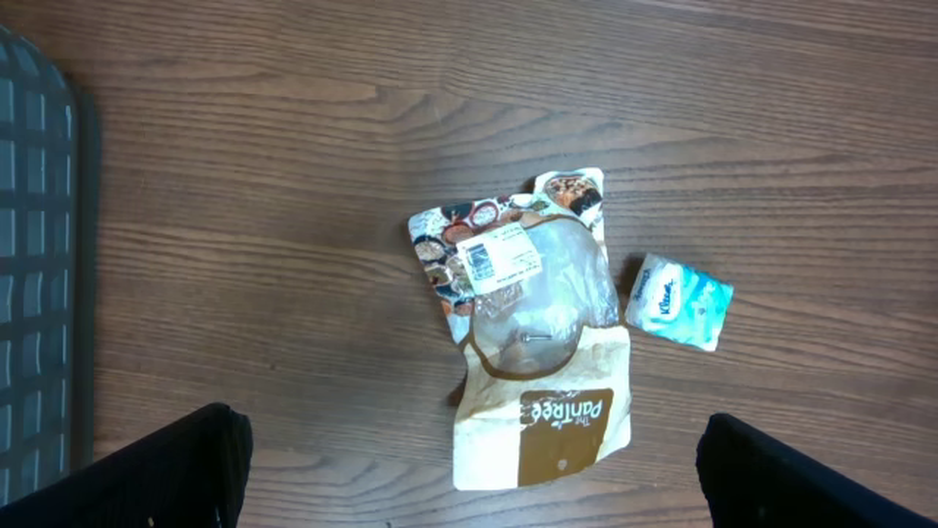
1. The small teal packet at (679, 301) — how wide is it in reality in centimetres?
7.2
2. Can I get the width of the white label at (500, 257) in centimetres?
4.7
